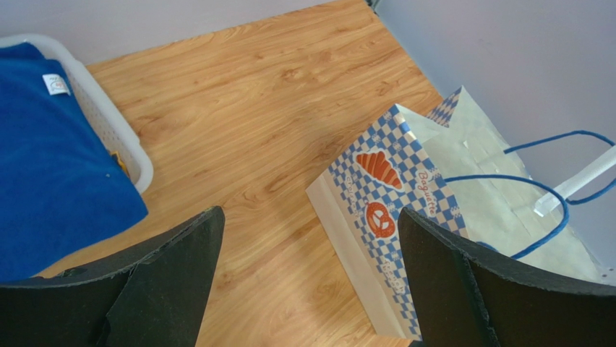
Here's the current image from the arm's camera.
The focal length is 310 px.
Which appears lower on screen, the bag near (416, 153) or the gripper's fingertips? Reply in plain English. In the frame, the gripper's fingertips appear lower than the bag near (416, 153).
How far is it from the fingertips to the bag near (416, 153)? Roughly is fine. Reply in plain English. Close to 23 cm.
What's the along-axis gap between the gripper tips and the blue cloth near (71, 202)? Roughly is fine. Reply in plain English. 11 cm ahead.
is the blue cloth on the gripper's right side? no
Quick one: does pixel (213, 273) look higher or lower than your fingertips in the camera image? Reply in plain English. In the camera image, pixel (213, 273) appears lower than the fingertips.
